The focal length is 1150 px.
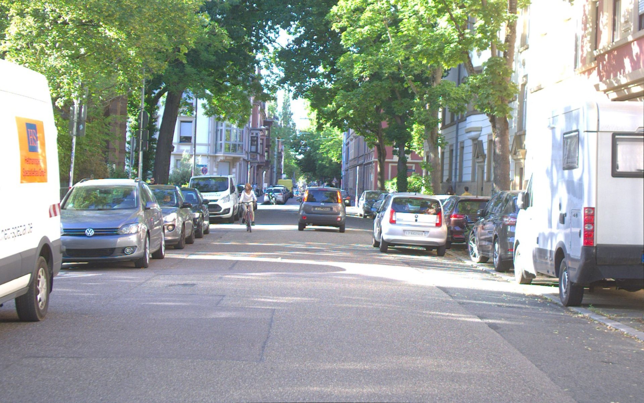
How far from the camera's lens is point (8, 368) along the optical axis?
9140 millimetres

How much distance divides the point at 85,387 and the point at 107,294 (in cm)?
669

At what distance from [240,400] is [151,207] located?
41.6 feet

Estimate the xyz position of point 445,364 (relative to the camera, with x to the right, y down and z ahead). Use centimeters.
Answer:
(111, 147, 1014)

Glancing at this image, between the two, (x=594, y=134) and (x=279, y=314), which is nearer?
(x=279, y=314)

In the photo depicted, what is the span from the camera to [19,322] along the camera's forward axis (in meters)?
12.1

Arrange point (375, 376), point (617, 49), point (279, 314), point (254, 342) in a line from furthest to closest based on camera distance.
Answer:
point (617, 49)
point (279, 314)
point (254, 342)
point (375, 376)

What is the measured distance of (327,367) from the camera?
9632mm

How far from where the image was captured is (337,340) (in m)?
11.3

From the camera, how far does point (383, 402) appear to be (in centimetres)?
814

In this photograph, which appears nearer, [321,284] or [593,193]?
[593,193]

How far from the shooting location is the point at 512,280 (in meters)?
21.4

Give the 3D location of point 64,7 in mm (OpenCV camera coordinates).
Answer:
(-4977, -3662, 22392)

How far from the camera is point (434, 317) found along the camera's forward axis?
13876mm

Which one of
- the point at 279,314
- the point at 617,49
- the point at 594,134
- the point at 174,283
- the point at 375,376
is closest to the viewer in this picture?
the point at 375,376

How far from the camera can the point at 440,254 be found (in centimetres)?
2869

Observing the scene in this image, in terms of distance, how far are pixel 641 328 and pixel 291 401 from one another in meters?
7.04

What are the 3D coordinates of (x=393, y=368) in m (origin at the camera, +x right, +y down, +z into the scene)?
(0.62, 1.44, 9.77)

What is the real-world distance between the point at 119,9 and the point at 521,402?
633 inches

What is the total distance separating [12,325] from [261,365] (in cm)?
353

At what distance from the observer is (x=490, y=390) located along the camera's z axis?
902 cm

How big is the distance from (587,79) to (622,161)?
61.0 feet

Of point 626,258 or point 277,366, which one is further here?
point 626,258
